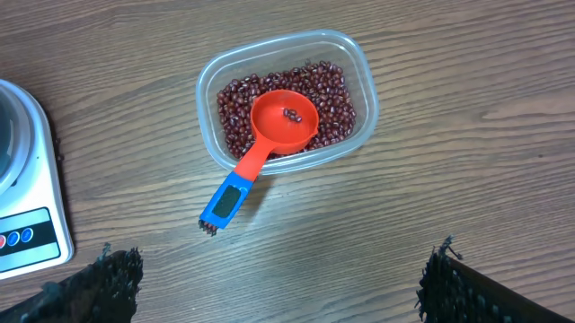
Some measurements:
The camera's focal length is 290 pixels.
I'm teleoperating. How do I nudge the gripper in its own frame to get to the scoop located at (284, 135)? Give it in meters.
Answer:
Move 0.002 m left, 0.022 m down and 0.190 m forward.
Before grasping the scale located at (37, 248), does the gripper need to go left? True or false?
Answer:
True
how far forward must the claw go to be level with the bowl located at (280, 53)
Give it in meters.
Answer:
0.224 m in the pointing direction.
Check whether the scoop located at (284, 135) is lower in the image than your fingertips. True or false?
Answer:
False.
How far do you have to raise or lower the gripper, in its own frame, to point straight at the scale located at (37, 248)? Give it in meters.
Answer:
It's 0.138 m down in the gripper's frame.
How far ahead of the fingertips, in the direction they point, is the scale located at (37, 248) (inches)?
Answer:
6.4 in.
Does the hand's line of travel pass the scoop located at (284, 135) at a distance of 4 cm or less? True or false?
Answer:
True
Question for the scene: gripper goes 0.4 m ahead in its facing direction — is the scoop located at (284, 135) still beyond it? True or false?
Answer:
False
